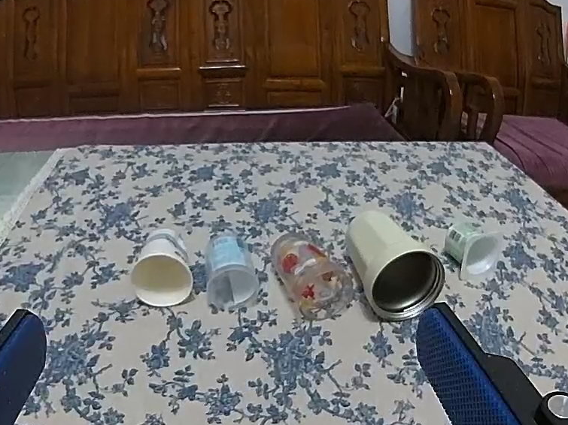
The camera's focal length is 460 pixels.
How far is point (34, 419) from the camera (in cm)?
36.2
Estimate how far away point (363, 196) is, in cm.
76.1
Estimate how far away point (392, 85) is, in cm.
151.9
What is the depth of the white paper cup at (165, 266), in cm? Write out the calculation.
True size ~ 6.6 cm
Opposite edges: (130, 274), (187, 262)
Size in pixels = sqrt((187 - 130)**2 + (274 - 262)**2) = 58 px
Depth = focal length * true size / size in pixels = 460 * 6.6 / 58 = 52.3 cm
